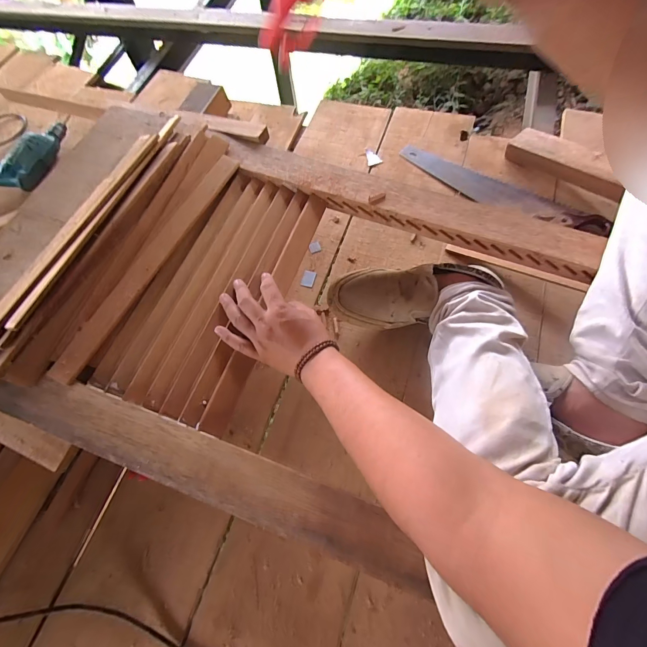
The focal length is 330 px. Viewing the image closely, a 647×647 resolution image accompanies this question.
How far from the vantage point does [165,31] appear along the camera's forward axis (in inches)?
45.96

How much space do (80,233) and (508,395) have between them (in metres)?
0.553

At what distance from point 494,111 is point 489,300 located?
2344 millimetres

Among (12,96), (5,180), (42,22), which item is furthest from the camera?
(42,22)

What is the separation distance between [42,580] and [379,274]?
0.645 meters

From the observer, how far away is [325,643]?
0.415 metres

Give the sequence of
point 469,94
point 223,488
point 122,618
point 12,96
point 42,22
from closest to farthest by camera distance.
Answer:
point 223,488, point 122,618, point 12,96, point 42,22, point 469,94

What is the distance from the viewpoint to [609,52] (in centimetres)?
22.5

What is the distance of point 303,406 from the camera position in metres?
0.538

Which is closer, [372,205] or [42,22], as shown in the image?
[372,205]

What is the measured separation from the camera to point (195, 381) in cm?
41.1

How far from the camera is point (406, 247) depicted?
2.137 ft

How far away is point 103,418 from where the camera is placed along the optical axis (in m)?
0.377

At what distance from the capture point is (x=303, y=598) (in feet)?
1.429

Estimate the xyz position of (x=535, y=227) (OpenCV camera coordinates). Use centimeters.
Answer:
(31.3, -14.2, 48.3)

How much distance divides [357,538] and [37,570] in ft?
1.541

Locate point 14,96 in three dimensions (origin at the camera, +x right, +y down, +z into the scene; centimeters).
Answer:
(-61.6, -45.3, 65.2)

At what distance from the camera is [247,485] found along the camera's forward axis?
1.155 feet

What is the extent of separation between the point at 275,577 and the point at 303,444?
173 millimetres

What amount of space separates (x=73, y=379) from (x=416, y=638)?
530 millimetres

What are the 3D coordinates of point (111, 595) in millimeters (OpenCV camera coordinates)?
(-286, 368, 442)

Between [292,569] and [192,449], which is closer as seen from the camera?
[192,449]
